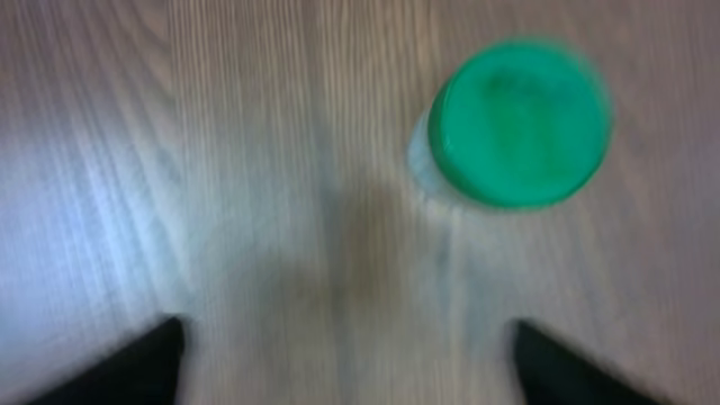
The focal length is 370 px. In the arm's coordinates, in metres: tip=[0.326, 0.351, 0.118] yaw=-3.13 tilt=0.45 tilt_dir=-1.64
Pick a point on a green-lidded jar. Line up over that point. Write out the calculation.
Green-lidded jar: pixel (511, 141)
Where the gripper would land: (349, 263)
Offset right in the picture ≈ 0.059 m
Offset up in the picture ≈ 0.058 m
Picture right, in the arm's axes = (cos(yaw), sin(yaw)) = (cos(-3.13), sin(-3.13)) = (-1.000, -0.012)
Picture up, in the arm's axes = (-sin(yaw), cos(yaw)) = (0.012, -1.000)
Move = offset right · picture right + offset up · picture up = 0.059 · (-1.000, -0.012) + 0.058 · (0.012, -1.000) = (-0.058, -0.059) m
New position = tip + move = (0.326, 0.351) + (-0.058, -0.059) = (0.268, 0.292) m
Length of the move = √((-0.058)² + (-0.059)²) = 0.083 m
Lined up before moving (within 0.02 m)? 0.083 ≥ 0.02, so no
